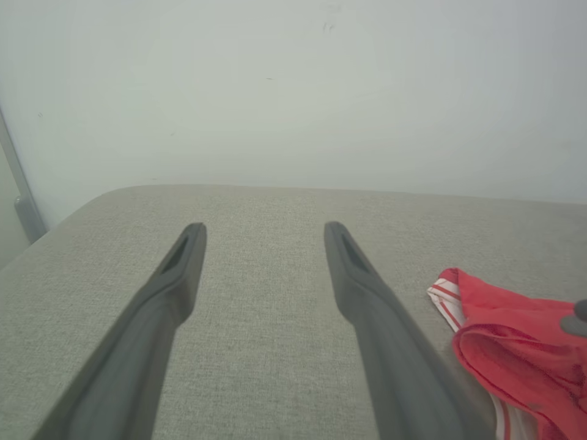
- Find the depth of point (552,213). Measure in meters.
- 0.467 m.
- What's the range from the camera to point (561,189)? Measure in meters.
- 0.698 m.
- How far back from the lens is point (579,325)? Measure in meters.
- 0.153 m.
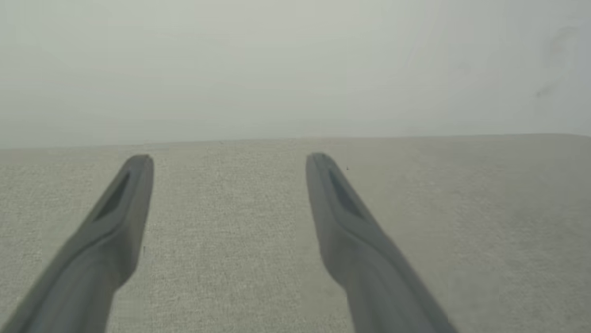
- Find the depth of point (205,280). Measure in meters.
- 0.272 m.
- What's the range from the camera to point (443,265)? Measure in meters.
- 0.320 m.
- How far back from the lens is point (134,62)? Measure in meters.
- 0.549 m.
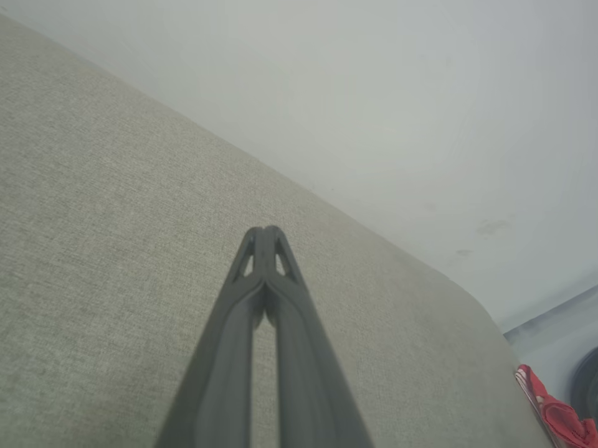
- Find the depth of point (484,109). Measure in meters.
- 0.623 m.
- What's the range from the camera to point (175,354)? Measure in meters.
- 0.180 m.
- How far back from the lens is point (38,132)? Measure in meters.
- 0.215 m.
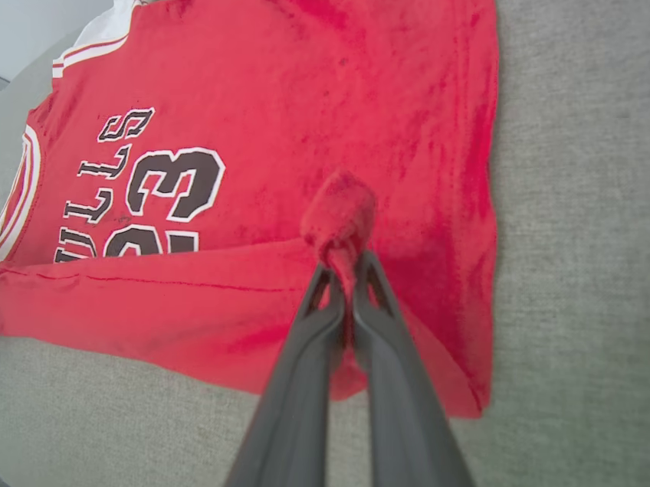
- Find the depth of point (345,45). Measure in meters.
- 0.180 m.
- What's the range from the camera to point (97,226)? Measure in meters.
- 0.252 m.
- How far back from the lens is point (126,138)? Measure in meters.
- 0.266 m.
